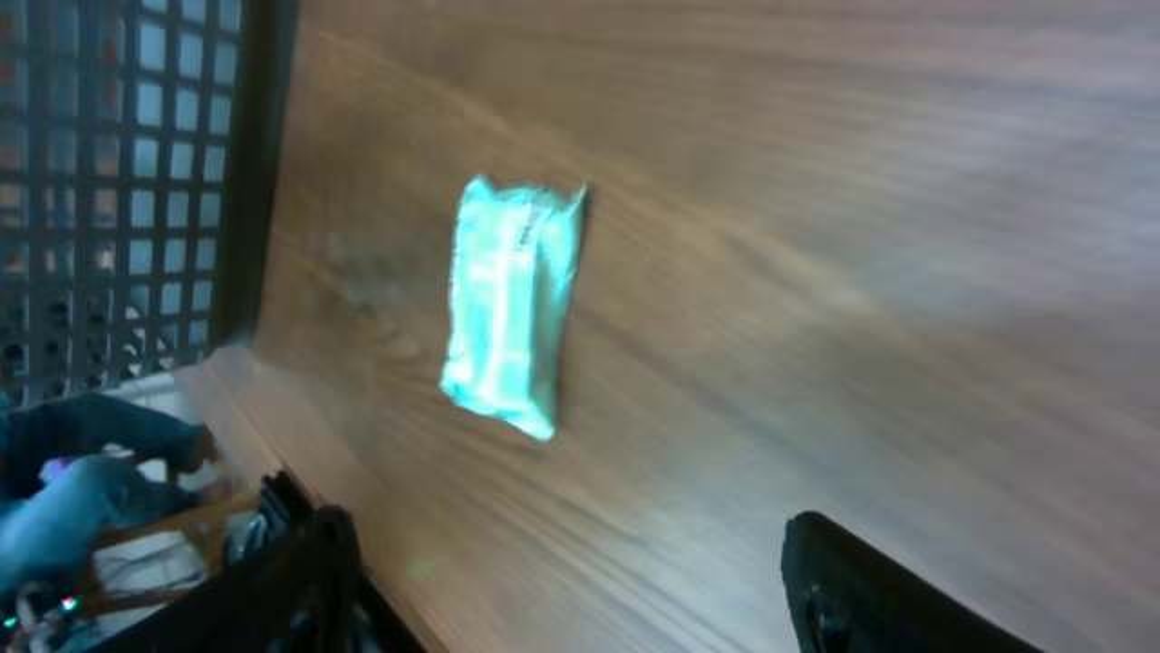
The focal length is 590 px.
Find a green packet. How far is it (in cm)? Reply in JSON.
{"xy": [517, 224], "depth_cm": 30.4}
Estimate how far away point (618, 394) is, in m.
0.304
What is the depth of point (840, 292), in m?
0.235
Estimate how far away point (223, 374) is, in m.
0.590
